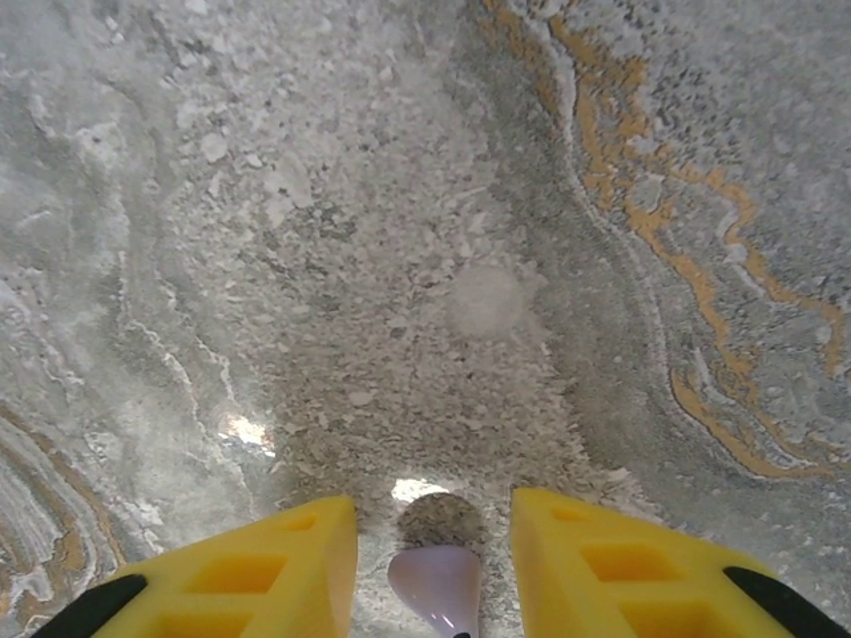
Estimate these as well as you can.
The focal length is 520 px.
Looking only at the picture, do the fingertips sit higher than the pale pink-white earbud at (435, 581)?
yes
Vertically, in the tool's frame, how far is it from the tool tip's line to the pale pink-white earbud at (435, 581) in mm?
6 millimeters down
